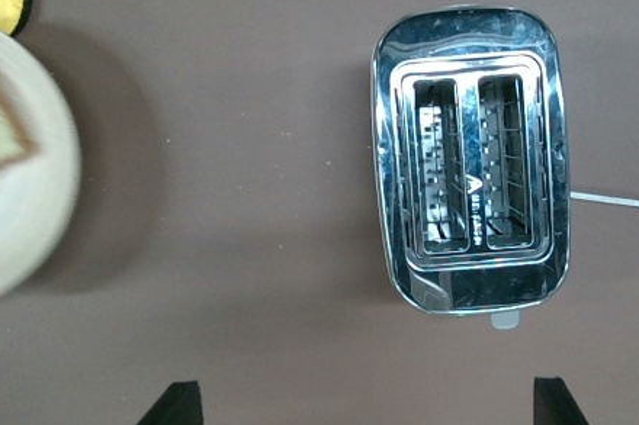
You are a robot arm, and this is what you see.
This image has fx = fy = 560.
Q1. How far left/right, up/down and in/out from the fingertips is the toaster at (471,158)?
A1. 2.6 in to the right, 1.9 in up and 11.5 in forward

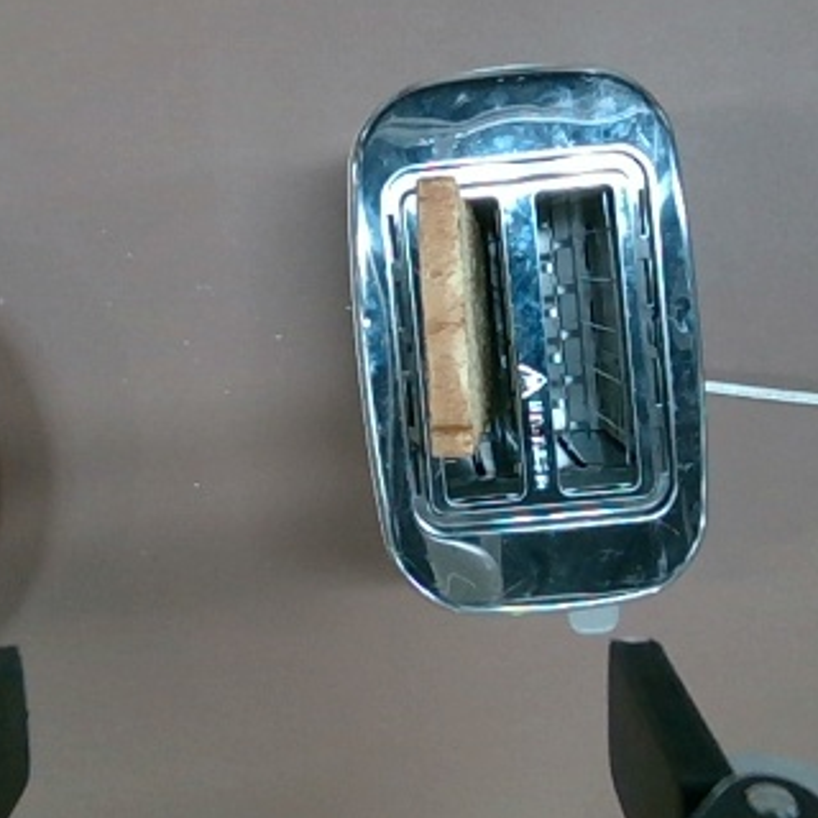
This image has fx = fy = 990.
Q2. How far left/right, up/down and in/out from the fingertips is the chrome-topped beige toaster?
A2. 3.0 in to the right, 0.1 in up and 11.2 in forward

